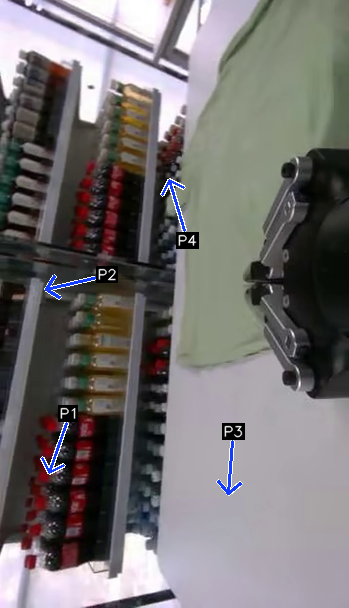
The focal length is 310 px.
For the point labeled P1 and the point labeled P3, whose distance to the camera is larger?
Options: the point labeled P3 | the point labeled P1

the point labeled P1

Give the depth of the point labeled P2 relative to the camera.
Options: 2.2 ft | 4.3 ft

4.3 ft

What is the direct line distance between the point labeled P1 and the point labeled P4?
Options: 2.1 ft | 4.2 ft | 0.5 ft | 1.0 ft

4.2 ft

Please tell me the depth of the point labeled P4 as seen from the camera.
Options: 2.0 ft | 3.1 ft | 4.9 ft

4.9 ft

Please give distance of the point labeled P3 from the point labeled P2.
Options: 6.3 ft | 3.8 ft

3.8 ft

